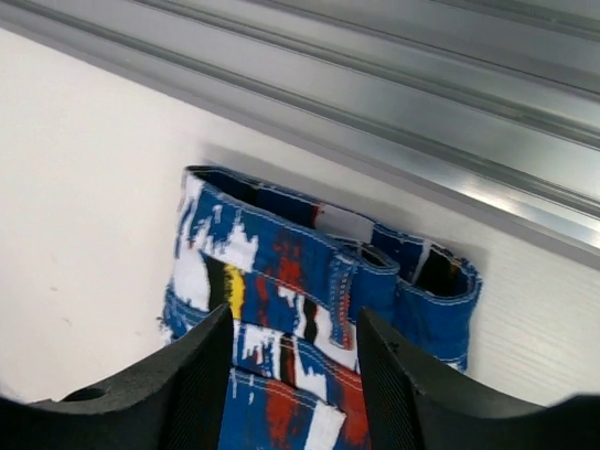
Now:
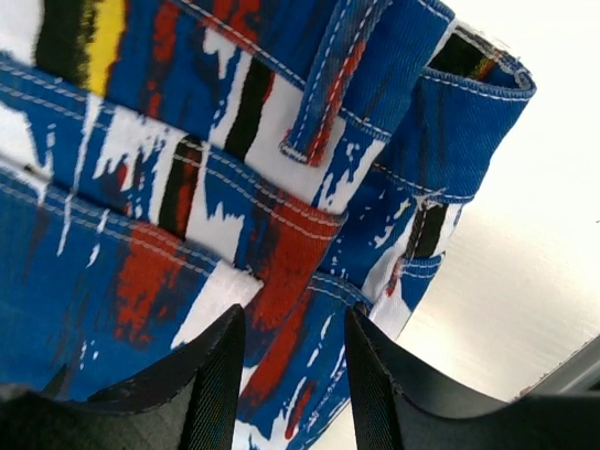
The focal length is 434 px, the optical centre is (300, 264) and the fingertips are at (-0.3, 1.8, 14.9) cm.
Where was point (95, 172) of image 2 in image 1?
[243, 356]
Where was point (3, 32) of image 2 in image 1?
[195, 299]
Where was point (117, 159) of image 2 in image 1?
[252, 348]
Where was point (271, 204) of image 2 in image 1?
[333, 370]
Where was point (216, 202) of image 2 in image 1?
[308, 366]
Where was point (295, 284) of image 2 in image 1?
[359, 417]
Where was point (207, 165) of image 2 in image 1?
[298, 348]
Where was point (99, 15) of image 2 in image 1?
[232, 284]
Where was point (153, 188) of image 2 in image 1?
[273, 361]
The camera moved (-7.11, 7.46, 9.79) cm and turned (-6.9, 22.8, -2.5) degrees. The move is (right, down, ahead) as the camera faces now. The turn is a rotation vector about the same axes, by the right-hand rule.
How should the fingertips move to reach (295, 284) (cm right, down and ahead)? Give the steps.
In image 1: (359, 417)
Lens distortion: small
Without the rotation = (359, 417) rotated by (6.9, -22.8, 2.5) degrees = (178, 362)
Disparity in x = 178 - 295 = -117 px
Pixels from centre = 178 - 300 = -122 px
Depth = (focal length * move right - pixels from centre * move ahead) / disparity = (434 * (-7.11) - (-122) * 9.79) / (-117) = (-3085.74 - (-1194.38)) / (-117) = -1891.36 / (-117) = 16.2 cm
Right of the camera = (x - centre x) * depth / focal length = (295 - 300) * 16.2 / 434 = -0.2 cm
Down from the camera = (y - centre y) * depth / focal length = (284 - 264) * 16.2 / 434 = 0.7 cm
Offset = (right, down, depth) - fingertips = (-0.2, 0.7, 16.2) - (-0.3, 1.8, 14.9) = (0.1, -1.1, 1.3) cm
Between the fingers? no
